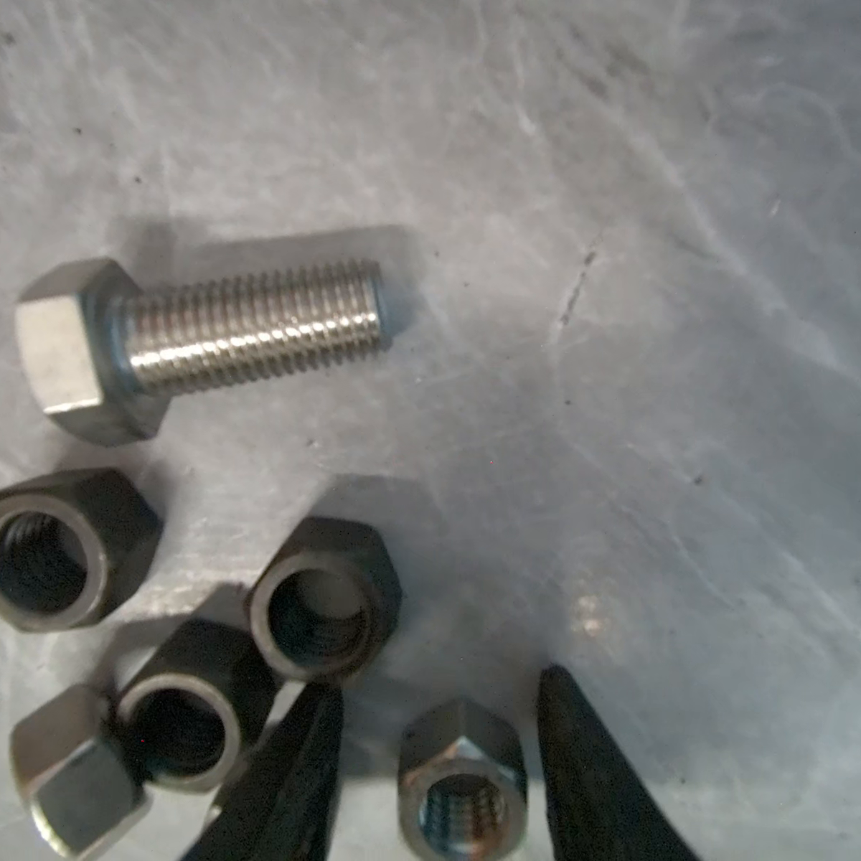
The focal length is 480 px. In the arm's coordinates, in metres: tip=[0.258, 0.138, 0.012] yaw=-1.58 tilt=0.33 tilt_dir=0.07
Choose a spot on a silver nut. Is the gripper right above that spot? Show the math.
Silver nut: pixel (448, 799)
Going straight down, the gripper lands at: (435, 683)
Error right in the picture ≈ 0.003 m
Error up in the picture ≈ -0.021 m
Picture right, in the arm's axes = (cos(yaw), sin(yaw)) = (cos(-1.58), sin(-1.58)) = (-0.009, -1.000)
Picture up, in the arm's axes = (-sin(yaw), cos(yaw)) = (1.000, -0.009)
Move = error right × picture right + error up × picture up = 0.003 × (-0.009, -1.000) + (-0.021) × (1.000, -0.009) = (-0.021, -0.003) m
Goal = tip + move = (0.258, 0.138) + (-0.021, -0.003) = (0.237, 0.135) m
Length of the move = √((-0.021)² + (-0.003)²) = 0.021 m
Lined up (within 0.02 m)? 0.021 ≥ 0.02, so no
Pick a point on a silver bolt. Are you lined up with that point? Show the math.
Silver bolt: pixel (118, 348)
Going straight down, the gripper lands at: (435, 683)
Error right in the picture ≈ -0.045 m
Error up in the picture ≈ 0.063 m
Picture right, in the arm's axes = (cos(yaw), sin(yaw)) = (cos(-1.58), sin(-1.58)) = (-0.009, -1.000)
Picture up, in the arm's axes = (-sin(yaw), cos(yaw)) = (1.000, -0.009)
Move = error right × picture right + error up × picture up = -0.045 × (-0.009, -1.000) + 0.063 × (1.000, -0.009) = (0.063, 0.044) m
Goal = tip + move = (0.258, 0.138) + (0.063, 0.044) = (0.321, 0.182) m
Length of the move = √(0.063² + 0.044²) = 0.077 m
Lined up (within 0.02 m)? 0.077 ≥ 0.02, so no
